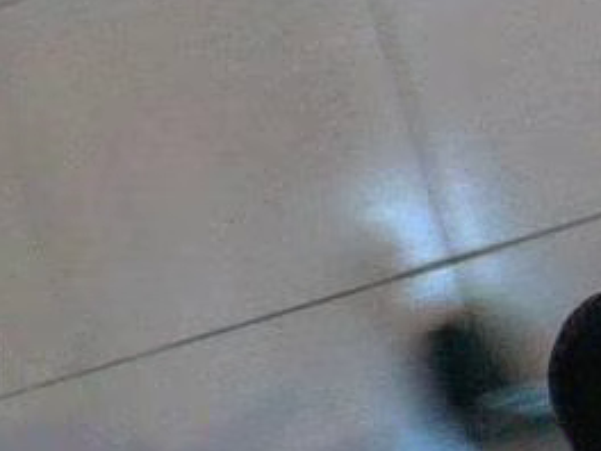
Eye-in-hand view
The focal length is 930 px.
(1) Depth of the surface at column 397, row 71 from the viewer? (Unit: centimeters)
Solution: 66.7 cm
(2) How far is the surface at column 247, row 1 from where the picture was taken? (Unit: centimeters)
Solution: 67.6 cm
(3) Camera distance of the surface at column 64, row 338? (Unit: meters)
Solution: 0.688 m
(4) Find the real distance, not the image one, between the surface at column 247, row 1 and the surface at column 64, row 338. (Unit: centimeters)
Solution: 28.8 cm
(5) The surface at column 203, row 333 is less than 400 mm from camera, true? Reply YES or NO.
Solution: NO
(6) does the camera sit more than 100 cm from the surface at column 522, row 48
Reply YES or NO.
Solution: NO
